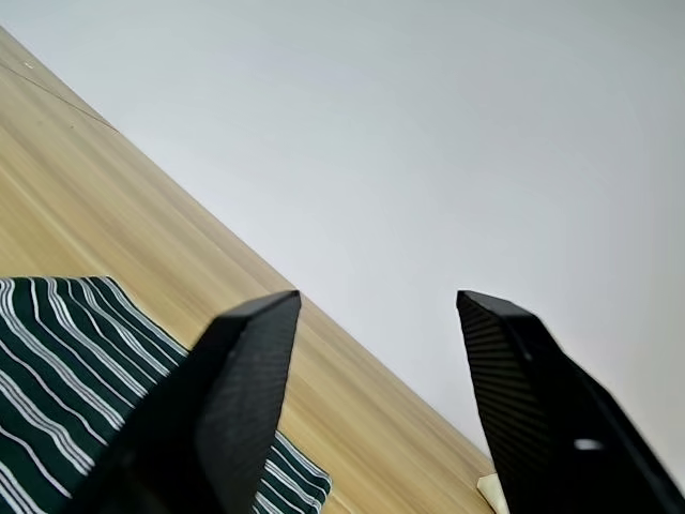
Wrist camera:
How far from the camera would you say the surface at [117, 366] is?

The depth of the surface at [117, 366] is 25 centimeters.

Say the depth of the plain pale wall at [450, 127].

Measured from the camera, the plain pale wall at [450, 127] is 59 centimeters away.

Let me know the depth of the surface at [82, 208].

From where the picture was taken, the surface at [82, 208] is about 39 centimeters away.

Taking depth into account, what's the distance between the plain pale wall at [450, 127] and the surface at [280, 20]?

The surface at [280, 20] lies at a distance from the plain pale wall at [450, 127] of about 37 centimeters.

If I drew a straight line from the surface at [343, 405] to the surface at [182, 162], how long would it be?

The straight-line distance between the surface at [343, 405] and the surface at [182, 162] is 55 centimeters.

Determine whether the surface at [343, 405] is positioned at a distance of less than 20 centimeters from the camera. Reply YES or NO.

NO.

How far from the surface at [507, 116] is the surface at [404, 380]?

Measured point to point, the surface at [404, 380] and the surface at [507, 116] are 53 centimeters apart.

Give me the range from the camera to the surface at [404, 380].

The surface at [404, 380] has a depth from the camera of 65 centimeters.

